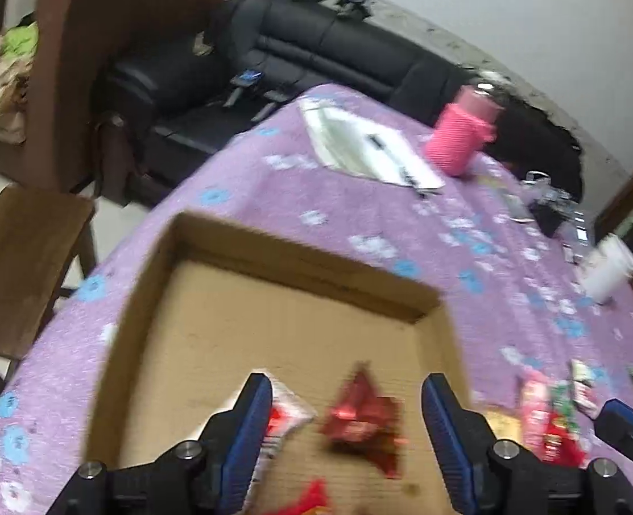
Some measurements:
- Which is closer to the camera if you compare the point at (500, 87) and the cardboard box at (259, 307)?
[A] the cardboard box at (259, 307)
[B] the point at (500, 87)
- [A] the cardboard box at (259, 307)
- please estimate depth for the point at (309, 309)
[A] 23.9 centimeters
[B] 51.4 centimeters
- [A] 23.9 centimeters
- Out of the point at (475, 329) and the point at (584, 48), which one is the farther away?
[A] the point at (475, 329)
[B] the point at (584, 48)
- [B] the point at (584, 48)
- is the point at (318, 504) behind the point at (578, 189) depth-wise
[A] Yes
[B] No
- [B] No
